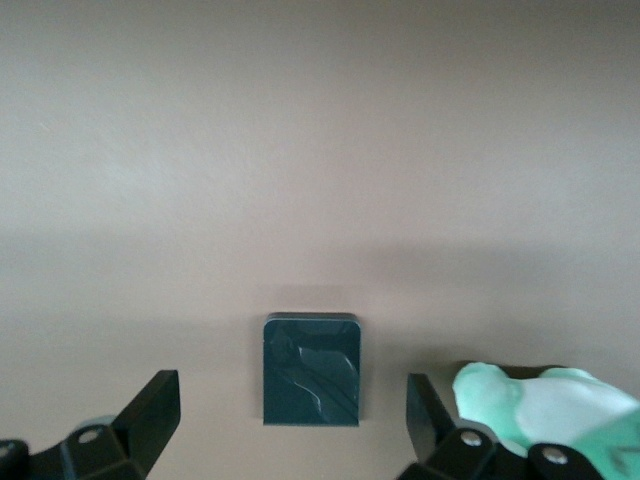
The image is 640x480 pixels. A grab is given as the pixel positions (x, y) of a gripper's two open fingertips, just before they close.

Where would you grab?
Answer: [[254, 367], [370, 369]]

